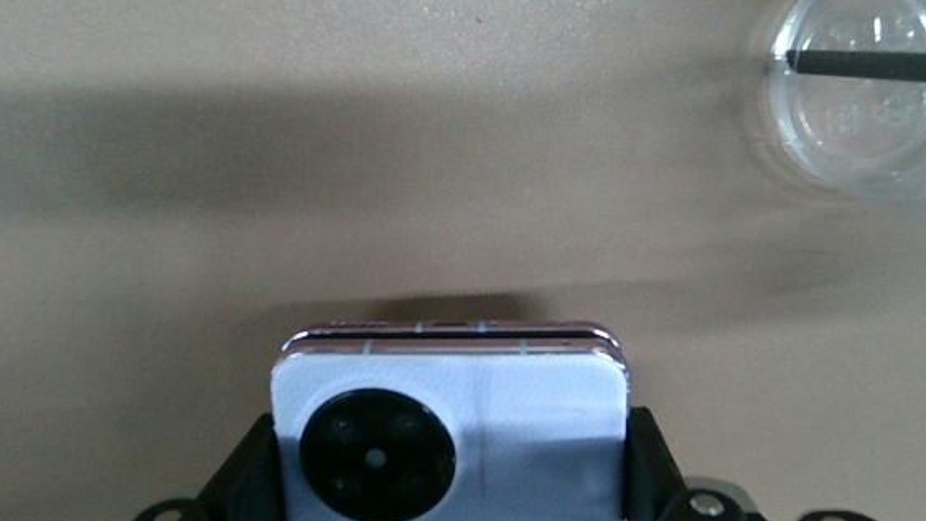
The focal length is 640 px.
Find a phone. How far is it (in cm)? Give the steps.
Position in the image: (452, 450)
Edge pixels: (280, 455), (623, 455)
Apparent size = 623 - 280 = 343 px
Actual size ≈ 7.0 cm
Distance = focal length * actual size / apparent size = 640 * 7.0 / 343 = 13.1 cm
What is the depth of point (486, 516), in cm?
13.0
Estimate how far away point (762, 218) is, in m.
0.176
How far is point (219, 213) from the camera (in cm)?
15.3
